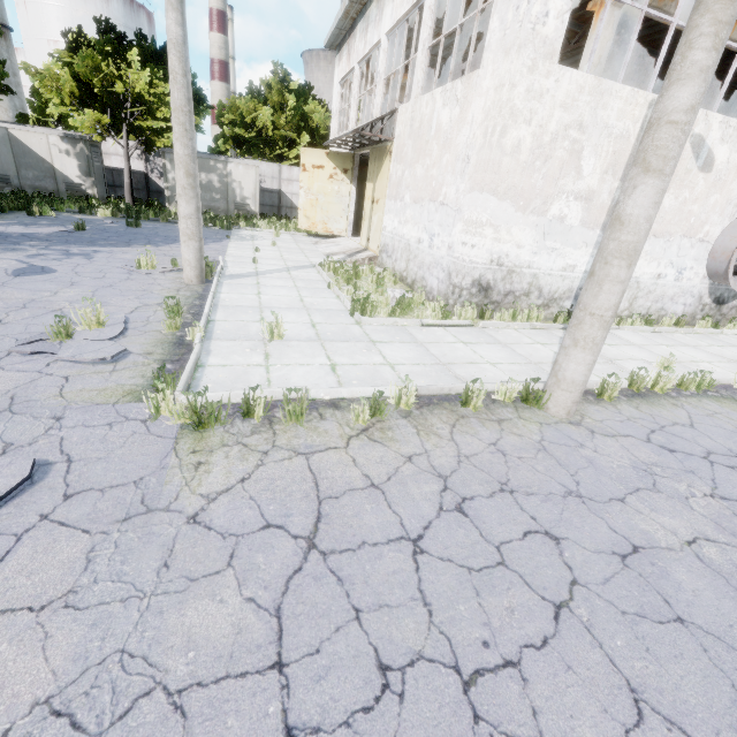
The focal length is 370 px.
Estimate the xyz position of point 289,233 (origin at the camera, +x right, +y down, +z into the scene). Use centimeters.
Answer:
(-444, -762, 2075)

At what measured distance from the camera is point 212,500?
317 centimetres

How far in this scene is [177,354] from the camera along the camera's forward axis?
18.3ft

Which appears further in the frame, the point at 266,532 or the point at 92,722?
the point at 266,532

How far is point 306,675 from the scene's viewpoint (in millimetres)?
2119

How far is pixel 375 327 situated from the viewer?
790 cm

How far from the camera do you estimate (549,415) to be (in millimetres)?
5336

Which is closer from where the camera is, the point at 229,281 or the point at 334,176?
the point at 229,281

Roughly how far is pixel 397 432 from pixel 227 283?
281 inches

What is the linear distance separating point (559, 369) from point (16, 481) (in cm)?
600

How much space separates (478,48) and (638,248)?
69.4ft

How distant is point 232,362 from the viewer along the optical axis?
5570mm

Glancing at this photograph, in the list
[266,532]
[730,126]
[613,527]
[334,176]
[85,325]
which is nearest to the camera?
[266,532]

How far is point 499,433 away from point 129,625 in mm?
4053

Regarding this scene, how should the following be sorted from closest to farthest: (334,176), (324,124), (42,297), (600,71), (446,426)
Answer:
(446,426) → (42,297) → (600,71) → (334,176) → (324,124)

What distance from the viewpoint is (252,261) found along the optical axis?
1222 cm

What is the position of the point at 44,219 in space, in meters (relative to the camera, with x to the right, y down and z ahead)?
(-13.07, -6.01, 14.86)

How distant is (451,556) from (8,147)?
29.0 m

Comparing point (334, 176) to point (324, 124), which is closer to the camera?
point (334, 176)

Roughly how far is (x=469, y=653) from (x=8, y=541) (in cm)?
325

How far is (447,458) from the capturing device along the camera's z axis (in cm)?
411

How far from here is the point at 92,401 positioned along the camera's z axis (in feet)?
13.9

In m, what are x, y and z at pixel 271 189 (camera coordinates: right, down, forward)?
(-7.18, -13.21, 27.19)
